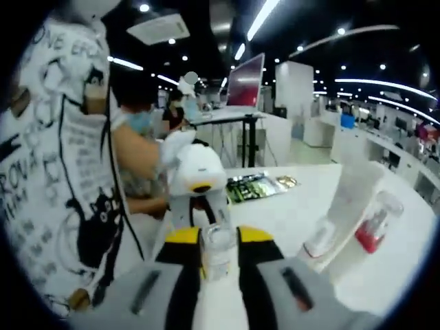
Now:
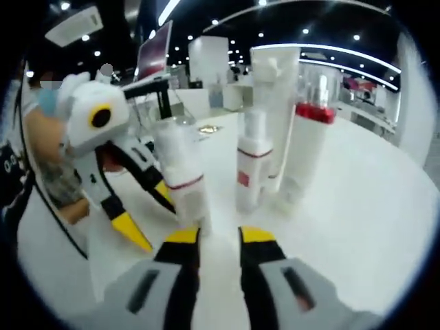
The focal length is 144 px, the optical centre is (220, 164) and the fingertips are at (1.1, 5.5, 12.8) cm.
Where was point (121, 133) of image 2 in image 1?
[213, 193]
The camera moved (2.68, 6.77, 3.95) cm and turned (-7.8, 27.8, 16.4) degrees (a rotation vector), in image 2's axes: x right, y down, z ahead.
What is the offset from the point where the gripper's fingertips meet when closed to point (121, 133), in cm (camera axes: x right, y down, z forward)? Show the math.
In image 1: (213, 193)
Lens distortion: too large to triangulate
Depth by eye ≈ 14.5 cm
Right of the camera ≈ -12.3 cm
Down from the camera ≈ -3.8 cm
Offset = (right, down, depth) - fingertips = (-12.3, -3.8, 14.5) - (1.1, 5.5, 12.8) = (-13.4, -9.3, 1.7) cm
Between the fingers? no
